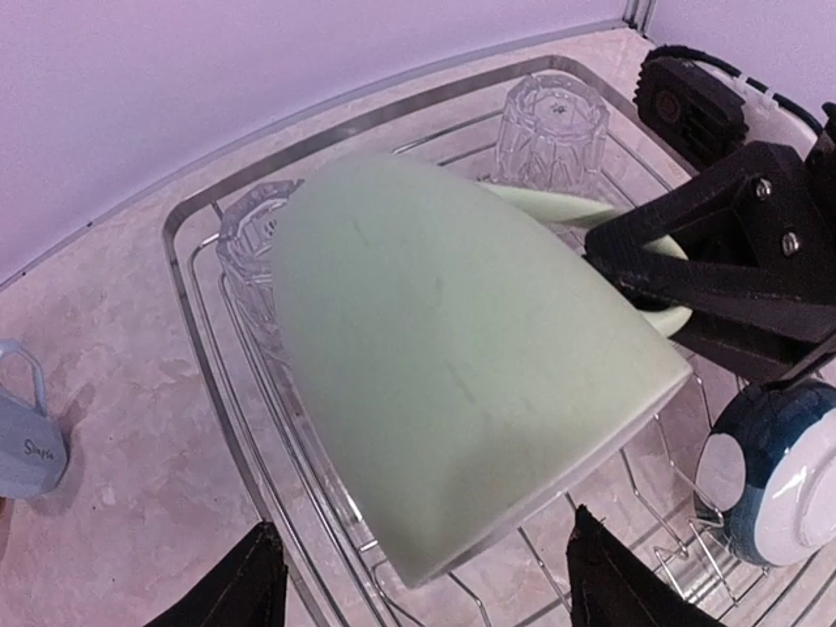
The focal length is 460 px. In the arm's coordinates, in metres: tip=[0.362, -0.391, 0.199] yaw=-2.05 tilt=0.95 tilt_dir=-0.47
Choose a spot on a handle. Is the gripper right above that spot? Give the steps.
Handle: pixel (576, 212)
Spot straight below the gripper: (425, 542)
Offset right in the picture ≈ 0.047 m
Offset up in the picture ≈ 0.088 m
Picture right, in the arm's axes = (cos(yaw), sin(yaw)) = (cos(-2.05), sin(-2.05)) = (-0.461, -0.887)
Picture up, in the arm's axes = (-sin(yaw), cos(yaw)) = (0.887, -0.461)
Move = offset right × picture right + offset up × picture up = 0.047 × (-0.461, -0.887) + 0.088 × (0.887, -0.461) = (0.056, -0.082) m
New position = tip + move = (0.362, -0.391) + (0.056, -0.082) = (0.418, -0.473) m
Distance to move = √(0.056² + (-0.082)²) = 0.099 m
Lined up (within 0.02 m)? 0.099 ≥ 0.02, so no
